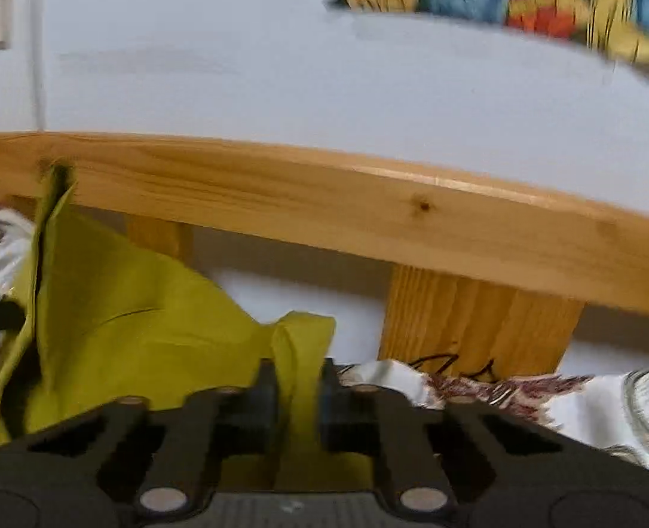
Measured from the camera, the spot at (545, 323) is 23 centimeters away.
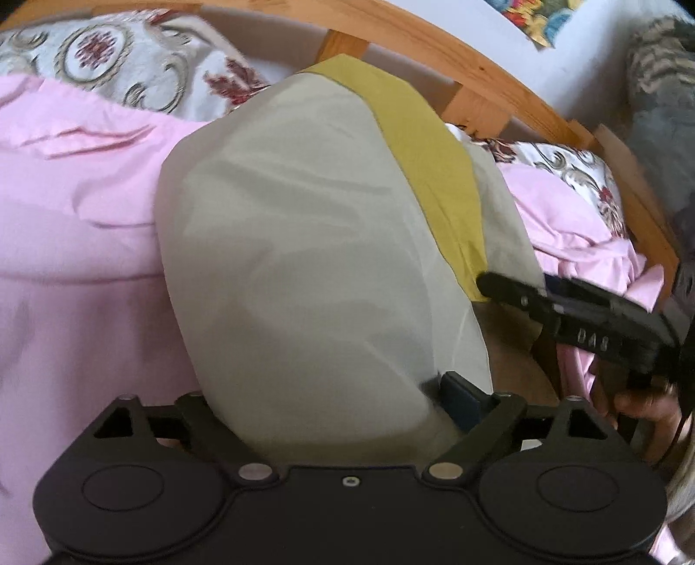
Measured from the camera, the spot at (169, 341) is 15 centimeters away.
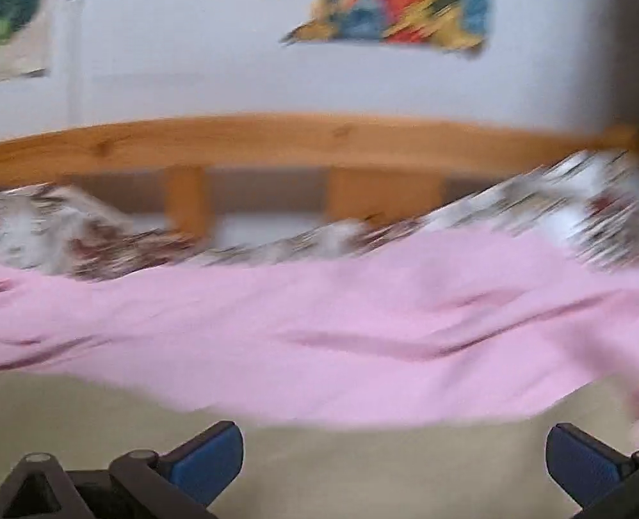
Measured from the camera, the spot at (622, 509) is 6 centimeters away.
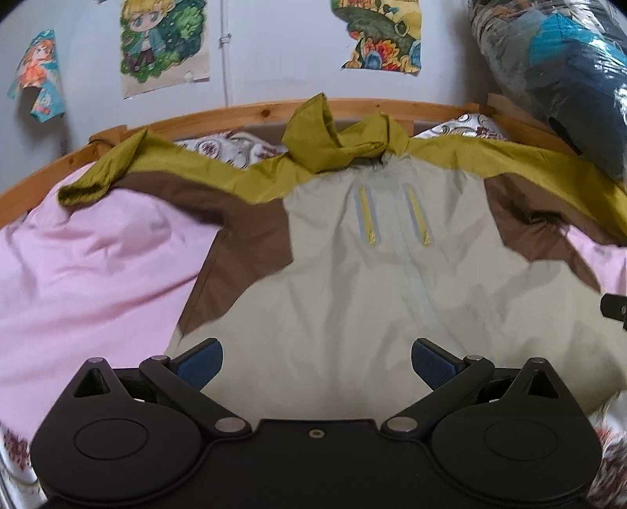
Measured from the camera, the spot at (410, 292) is 34 centimeters away.
